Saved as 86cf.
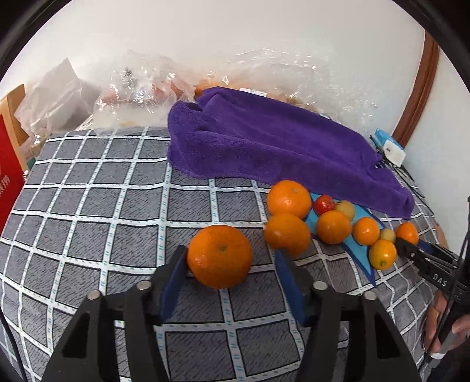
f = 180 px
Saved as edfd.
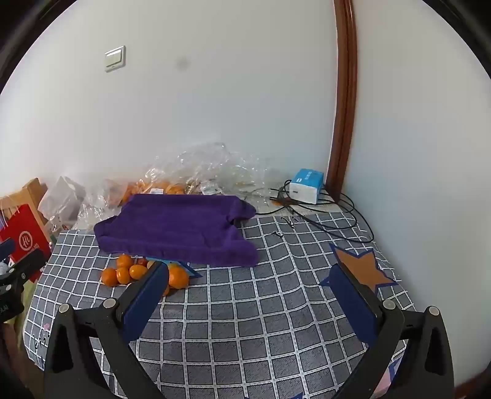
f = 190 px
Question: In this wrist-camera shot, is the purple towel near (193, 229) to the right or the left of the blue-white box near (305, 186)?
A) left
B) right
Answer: A) left

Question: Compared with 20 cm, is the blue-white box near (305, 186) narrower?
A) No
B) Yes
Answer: B) Yes

